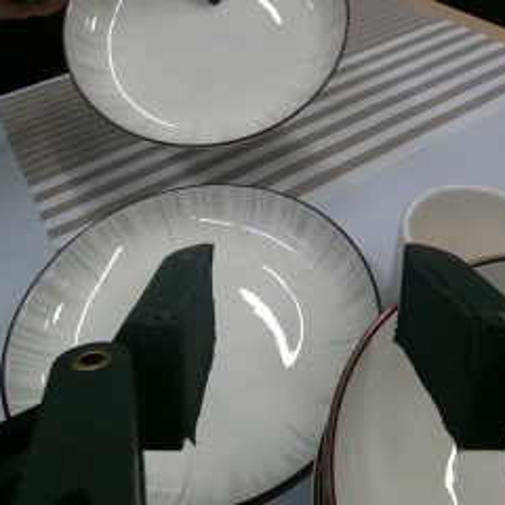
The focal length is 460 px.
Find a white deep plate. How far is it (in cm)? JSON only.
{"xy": [198, 72], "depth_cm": 30.6}
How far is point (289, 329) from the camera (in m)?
0.241
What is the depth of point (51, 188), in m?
0.353
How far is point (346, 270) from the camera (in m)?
0.239
